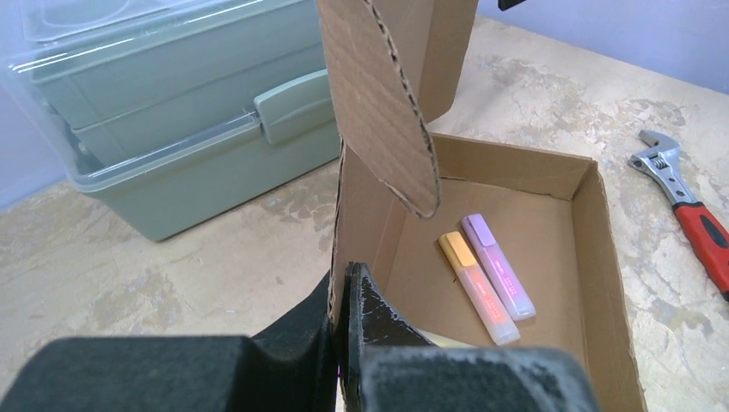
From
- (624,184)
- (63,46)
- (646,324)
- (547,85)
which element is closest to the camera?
(63,46)

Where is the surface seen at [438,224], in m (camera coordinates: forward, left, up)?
(0.399, -0.073, -0.016)

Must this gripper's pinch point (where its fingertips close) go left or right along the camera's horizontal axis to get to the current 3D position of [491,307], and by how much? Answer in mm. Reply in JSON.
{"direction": "right", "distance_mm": 114}

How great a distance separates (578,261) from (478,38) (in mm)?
476

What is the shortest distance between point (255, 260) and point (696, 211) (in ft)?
1.526

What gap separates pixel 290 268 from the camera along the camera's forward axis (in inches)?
14.96

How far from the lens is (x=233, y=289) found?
0.368m

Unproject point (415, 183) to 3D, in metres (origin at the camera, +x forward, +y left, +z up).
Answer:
(0.090, -0.011, 0.006)

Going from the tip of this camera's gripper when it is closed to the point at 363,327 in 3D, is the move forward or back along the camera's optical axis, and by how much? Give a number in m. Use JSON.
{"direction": "back", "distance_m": 0.064}

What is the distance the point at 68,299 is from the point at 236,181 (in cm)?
20.4

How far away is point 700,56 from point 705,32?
34mm

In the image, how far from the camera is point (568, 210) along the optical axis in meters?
0.405

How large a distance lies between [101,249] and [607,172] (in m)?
0.595

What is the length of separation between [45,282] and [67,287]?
0.028 meters

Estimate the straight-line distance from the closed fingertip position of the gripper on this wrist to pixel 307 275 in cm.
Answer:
23.7

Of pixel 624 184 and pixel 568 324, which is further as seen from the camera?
pixel 624 184

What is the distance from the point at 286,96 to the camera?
1.142 ft

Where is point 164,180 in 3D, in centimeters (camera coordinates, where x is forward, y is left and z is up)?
(34.5, 19.4, 2.7)

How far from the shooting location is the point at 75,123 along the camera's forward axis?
29.6 cm

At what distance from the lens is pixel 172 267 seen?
1.273 ft

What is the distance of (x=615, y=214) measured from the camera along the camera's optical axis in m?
0.404

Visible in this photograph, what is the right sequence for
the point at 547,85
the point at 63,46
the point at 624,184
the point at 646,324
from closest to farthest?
the point at 63,46 < the point at 646,324 < the point at 624,184 < the point at 547,85

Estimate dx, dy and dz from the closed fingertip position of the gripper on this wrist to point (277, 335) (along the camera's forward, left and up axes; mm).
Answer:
(-69, 12, -3)

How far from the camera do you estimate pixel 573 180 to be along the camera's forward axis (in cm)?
39.1

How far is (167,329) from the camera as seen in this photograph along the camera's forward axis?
345mm

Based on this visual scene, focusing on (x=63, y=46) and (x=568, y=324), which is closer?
(x=63, y=46)

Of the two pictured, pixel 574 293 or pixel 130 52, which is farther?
pixel 574 293
